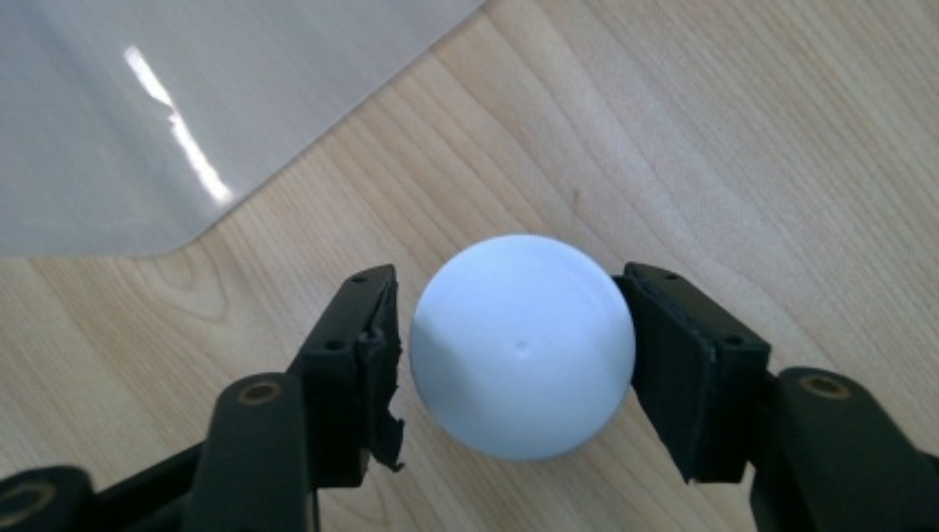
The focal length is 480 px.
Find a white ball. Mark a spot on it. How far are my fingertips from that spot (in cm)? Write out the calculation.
Where the fingertips would meet: at (506, 303), depth ≈ 11.2 cm
White ball: at (523, 338), depth ≈ 8.3 cm
Ahead = object depth - fingertip depth = 8.3 - 11.2 = -2.9 cm
Right of the fingertips ≈ 0.1 cm
Down from the fingertips ≈ 0.4 cm
Straight-line distance = √(ahead² + right² + down²) = √((-2.9)² + 0.1² + 0.4²) = 2.9 cm
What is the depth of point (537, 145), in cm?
13.9
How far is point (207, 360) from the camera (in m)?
0.141
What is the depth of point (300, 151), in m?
0.140
